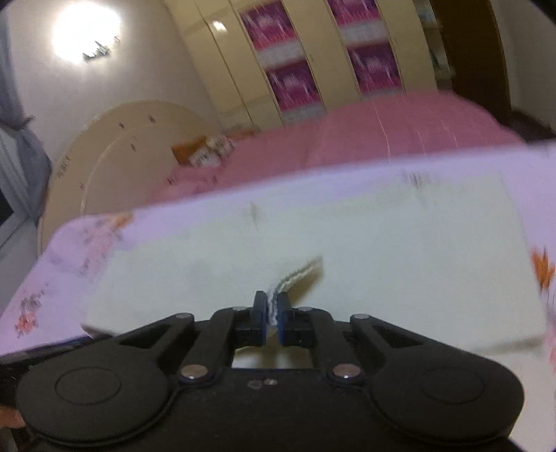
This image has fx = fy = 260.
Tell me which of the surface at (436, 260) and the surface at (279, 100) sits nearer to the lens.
The surface at (436, 260)
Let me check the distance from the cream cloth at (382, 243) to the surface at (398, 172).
13 centimeters
